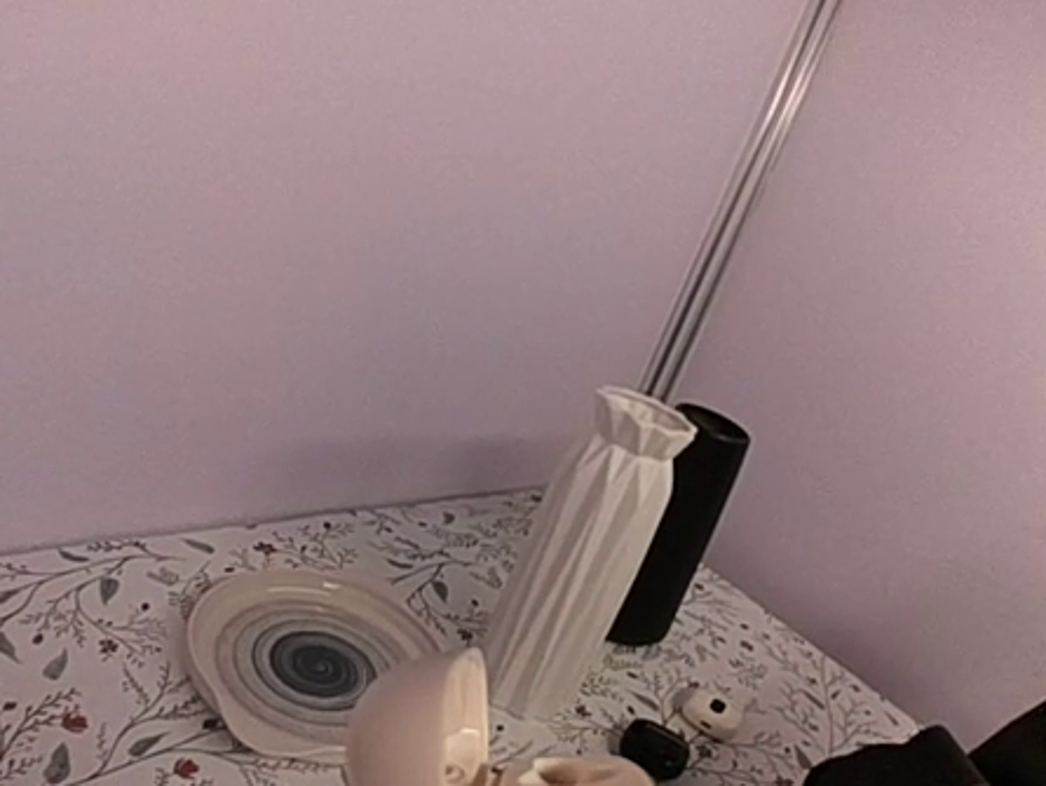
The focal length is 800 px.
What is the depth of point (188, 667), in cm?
47.9
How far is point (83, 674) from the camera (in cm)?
43.2
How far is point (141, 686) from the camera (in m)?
0.446
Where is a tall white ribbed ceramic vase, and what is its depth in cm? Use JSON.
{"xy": [610, 489], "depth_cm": 50.3}
